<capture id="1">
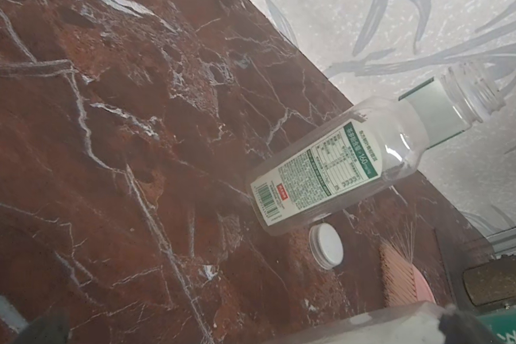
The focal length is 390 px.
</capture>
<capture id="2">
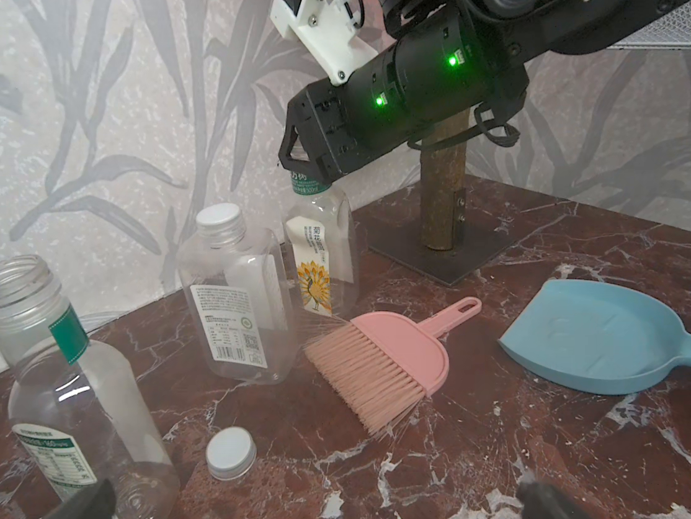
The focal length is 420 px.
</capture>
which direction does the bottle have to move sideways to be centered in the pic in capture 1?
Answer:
left
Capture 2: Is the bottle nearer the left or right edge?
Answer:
left
